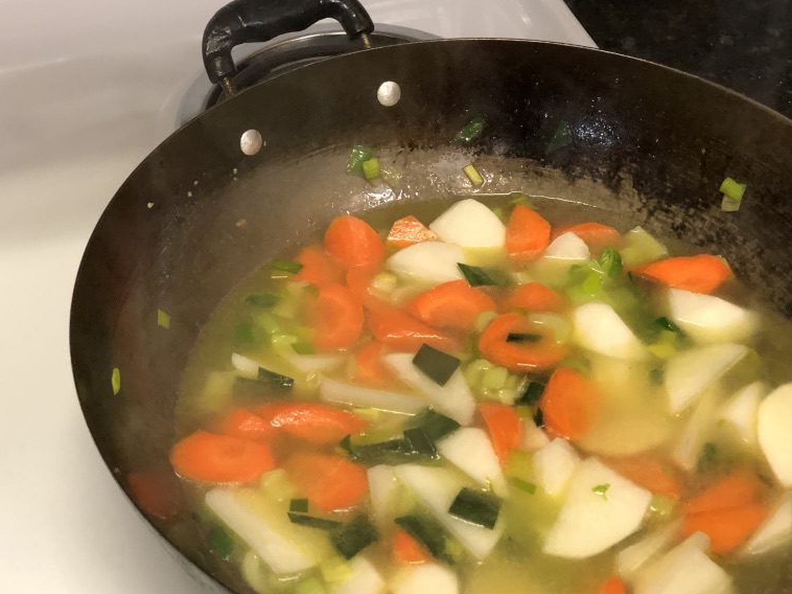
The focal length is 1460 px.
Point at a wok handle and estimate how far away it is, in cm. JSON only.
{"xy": [276, 20], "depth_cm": 67.2}
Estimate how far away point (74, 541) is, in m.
0.609
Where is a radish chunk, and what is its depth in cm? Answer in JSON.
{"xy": [269, 529], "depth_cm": 56.8}
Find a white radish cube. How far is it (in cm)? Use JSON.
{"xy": [596, 512], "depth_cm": 57.8}
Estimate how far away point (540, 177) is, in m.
0.710
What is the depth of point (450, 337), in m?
0.650
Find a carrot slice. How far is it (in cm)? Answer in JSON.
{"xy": [311, 421], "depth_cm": 60.7}
